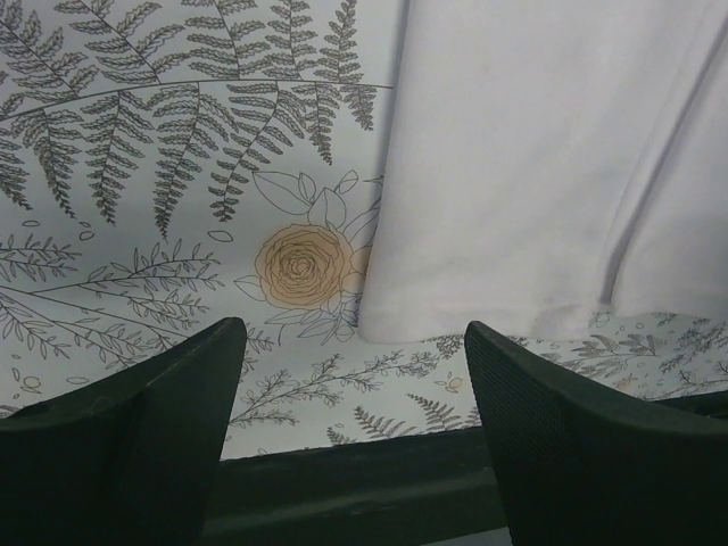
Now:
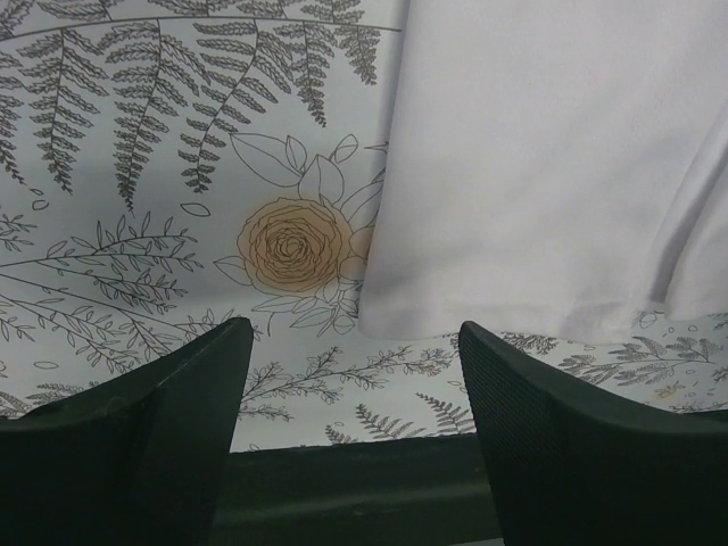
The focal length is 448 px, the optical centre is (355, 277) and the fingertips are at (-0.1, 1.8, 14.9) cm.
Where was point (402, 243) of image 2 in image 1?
[395, 259]
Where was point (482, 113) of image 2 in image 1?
[460, 150]
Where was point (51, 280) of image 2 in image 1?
[90, 301]
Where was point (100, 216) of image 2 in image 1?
[138, 244]
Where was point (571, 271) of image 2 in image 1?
[536, 278]
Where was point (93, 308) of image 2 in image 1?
[125, 326]
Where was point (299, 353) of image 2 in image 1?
[305, 360]
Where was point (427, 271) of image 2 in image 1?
[416, 282]
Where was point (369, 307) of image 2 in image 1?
[367, 316]
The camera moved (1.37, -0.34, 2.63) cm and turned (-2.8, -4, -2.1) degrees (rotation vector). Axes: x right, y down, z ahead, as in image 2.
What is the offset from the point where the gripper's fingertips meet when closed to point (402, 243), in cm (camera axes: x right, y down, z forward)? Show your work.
In image 1: (395, 259)
Lens distortion: small
Corrected for the turn = (395, 259) rotated by (2.8, 4, 2.1) degrees = (428, 239)
Parallax in x = 428 - 402 = 26 px
Pixels from centre = 428 - 355 = 73 px
Depth = (focal length × move right - pixels from centre × move ahead) / parallax = (448 × 1.37 - 73 × 2.63) / 26 = (613.76 - 191.99) / 26 = 421.77 / 26 = 16.2 cm
Right of the camera = (x - centre x) × depth / focal length = (402 - 355) × 16.2 / 448 = 1.7 cm
Down from the camera = (y - centre y) × depth / focal length = (243 - 277) × 16.2 / 448 = -1.2 cm
Offset = (right, down, depth) - fingertips = (1.7, -1.2, 16.2) - (-0.1, 1.8, 14.9) = (1.8, -3.0, 1.3) cm
If I closed now, would that point be between the fingertips? no
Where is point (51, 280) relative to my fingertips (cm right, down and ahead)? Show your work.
In image 1: (90, 301)
Lens distortion: small
Corrected for the turn = (90, 301) rotated by (2.8, 4, 2.1) degrees = (131, 270)
Parallax in x = 131 - 51 = 80 px
Pixels from centre = 131 - 355 = -224 px
Depth = (focal length × move right - pixels from centre × move ahead) / parallax = (448 × 1.37 - (-224) × 2.63) / 80 = (613.76 - (-589.12)) / 80 = 1202.88 / 80 = 15.0 cm
Right of the camera = (x - centre x) × depth / focal length = (51 - 355) × 15.0 / 448 = -10.2 cm
Down from the camera = (y - centre y) × depth / focal length = (280 - 277) × 15.0 / 448 = 0.1 cm
Offset = (right, down, depth) - fingertips = (-10.2, 0.1, 15.0) - (-0.1, 1.8, 14.9) = (-10.1, -1.7, 0.1) cm
If I closed now, would that point be between the fingertips? no
